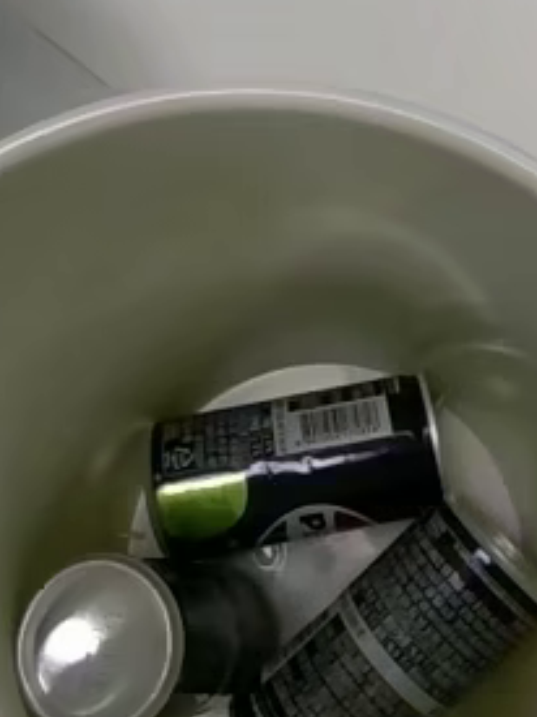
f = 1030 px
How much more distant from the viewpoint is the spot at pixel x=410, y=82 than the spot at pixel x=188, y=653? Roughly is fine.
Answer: 13cm.
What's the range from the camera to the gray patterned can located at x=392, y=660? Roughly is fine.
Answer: 33cm.
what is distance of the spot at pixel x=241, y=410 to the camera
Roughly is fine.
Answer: 36cm.
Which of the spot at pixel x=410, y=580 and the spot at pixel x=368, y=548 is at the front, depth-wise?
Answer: The spot at pixel x=410, y=580.
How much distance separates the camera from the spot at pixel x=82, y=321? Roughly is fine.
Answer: 28cm.
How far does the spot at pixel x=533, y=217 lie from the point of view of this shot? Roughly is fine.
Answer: 20cm.
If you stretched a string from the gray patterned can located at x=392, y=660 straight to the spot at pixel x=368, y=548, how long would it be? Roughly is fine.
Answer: 6cm.
